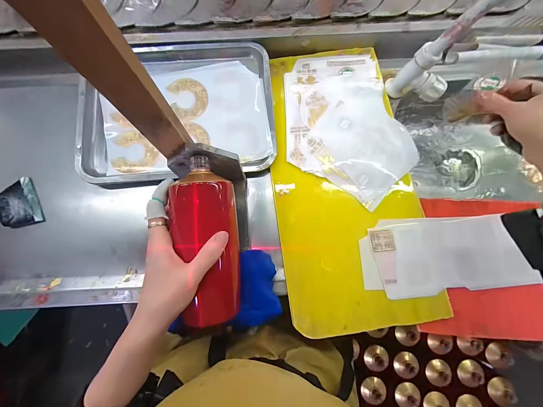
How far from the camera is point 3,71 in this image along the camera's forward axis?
53.6 cm

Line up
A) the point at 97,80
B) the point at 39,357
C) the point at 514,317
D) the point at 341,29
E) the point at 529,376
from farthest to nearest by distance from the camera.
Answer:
the point at 39,357 > the point at 529,376 > the point at 341,29 > the point at 514,317 > the point at 97,80

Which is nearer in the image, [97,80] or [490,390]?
[97,80]

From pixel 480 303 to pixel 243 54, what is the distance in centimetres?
59.2

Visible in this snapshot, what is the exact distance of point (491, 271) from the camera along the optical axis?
35.6 cm

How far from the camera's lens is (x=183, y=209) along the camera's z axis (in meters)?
0.269

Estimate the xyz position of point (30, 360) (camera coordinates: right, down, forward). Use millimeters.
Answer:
(-891, 580, 851)

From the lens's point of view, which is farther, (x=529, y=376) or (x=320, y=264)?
(x=529, y=376)

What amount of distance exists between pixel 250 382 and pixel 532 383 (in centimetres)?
93.1

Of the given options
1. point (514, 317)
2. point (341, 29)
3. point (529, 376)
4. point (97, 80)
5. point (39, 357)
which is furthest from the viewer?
point (39, 357)

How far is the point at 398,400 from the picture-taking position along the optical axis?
2.311ft

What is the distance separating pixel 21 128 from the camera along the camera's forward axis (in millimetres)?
527

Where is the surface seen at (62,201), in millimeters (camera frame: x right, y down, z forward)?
(-366, -3, 405)

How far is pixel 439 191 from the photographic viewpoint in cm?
47.4

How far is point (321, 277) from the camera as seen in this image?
1.207 feet

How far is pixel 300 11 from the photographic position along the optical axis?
1.501 feet

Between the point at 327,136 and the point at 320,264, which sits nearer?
the point at 320,264

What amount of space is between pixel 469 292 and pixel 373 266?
152mm

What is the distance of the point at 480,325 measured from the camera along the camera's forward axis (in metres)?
0.353

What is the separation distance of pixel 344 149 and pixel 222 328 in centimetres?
35.3

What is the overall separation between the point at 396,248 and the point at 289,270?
0.175 metres

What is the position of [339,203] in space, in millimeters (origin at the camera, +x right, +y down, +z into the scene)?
(114, 0, 387)

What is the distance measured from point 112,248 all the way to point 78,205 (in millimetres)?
105
